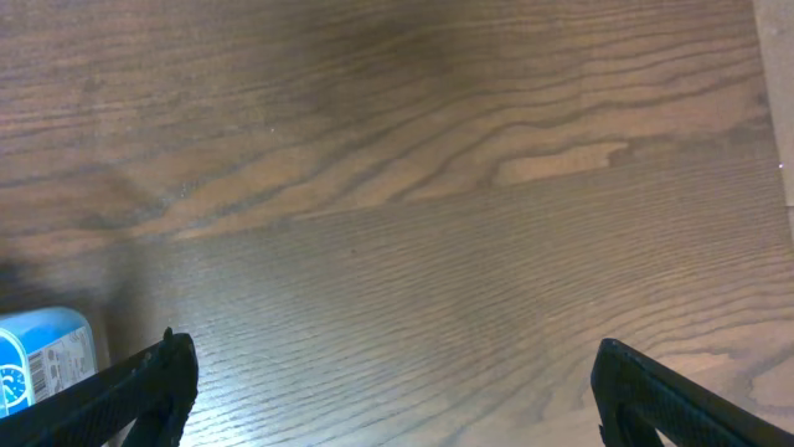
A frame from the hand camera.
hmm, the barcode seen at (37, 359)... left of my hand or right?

left

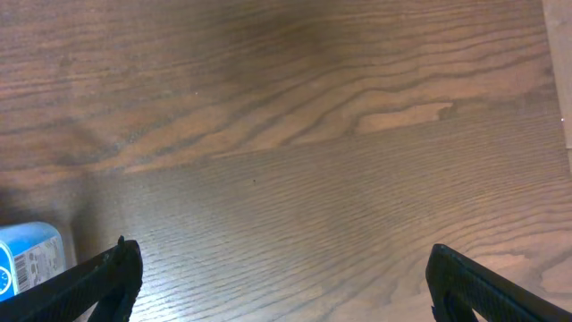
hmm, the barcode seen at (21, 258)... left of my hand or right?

left

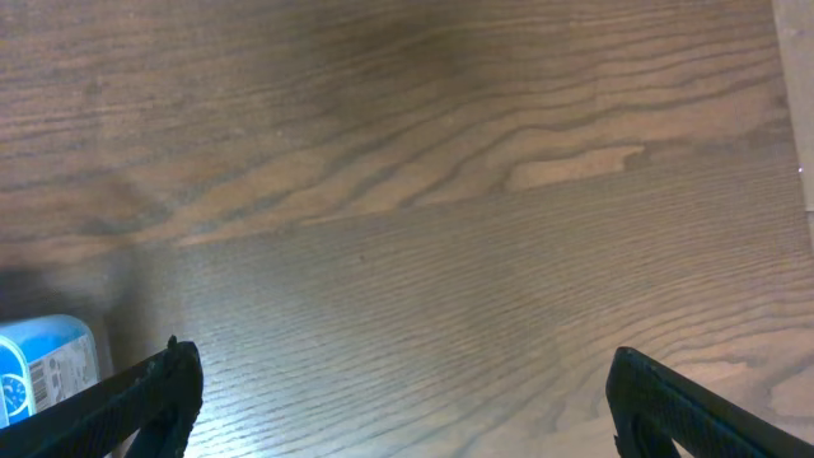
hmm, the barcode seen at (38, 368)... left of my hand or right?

left

